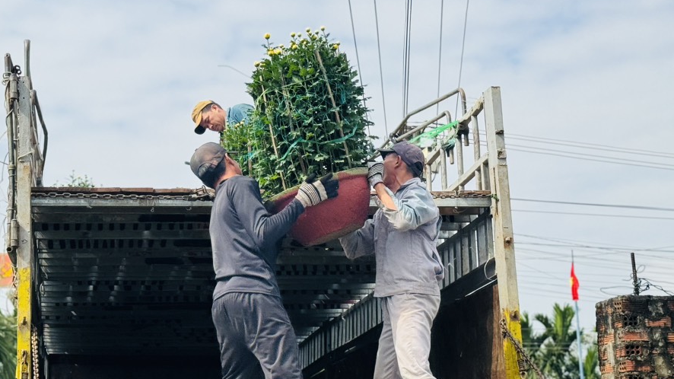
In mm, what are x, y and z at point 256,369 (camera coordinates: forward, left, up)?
(5521, 435, -975)

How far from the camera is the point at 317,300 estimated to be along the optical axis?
9.05 m

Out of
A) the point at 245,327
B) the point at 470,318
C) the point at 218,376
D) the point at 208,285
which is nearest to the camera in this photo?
the point at 245,327

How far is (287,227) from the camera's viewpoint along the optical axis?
5261 millimetres

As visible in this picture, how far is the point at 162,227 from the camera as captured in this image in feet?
21.8

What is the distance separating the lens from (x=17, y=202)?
18.6ft

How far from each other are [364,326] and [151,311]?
6.76 ft

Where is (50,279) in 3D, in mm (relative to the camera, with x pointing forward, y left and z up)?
(8056, 2254, -710)

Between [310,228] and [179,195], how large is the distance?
0.93 m

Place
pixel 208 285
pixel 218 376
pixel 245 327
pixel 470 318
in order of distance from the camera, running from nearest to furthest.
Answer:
pixel 245 327
pixel 470 318
pixel 208 285
pixel 218 376

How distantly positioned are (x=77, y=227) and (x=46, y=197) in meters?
0.71

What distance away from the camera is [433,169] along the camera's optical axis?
830cm

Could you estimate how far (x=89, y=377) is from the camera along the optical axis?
11003mm

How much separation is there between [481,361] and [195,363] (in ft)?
19.1

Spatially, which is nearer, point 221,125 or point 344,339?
point 221,125

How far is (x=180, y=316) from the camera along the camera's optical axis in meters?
9.47

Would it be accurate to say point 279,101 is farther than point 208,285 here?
No

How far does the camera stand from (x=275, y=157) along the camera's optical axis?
5703 millimetres

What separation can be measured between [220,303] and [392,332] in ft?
3.04

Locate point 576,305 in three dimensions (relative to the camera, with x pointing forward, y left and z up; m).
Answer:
(36.99, -8.73, -4.23)

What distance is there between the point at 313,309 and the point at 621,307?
3957 mm

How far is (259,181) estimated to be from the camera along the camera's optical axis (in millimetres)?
5859
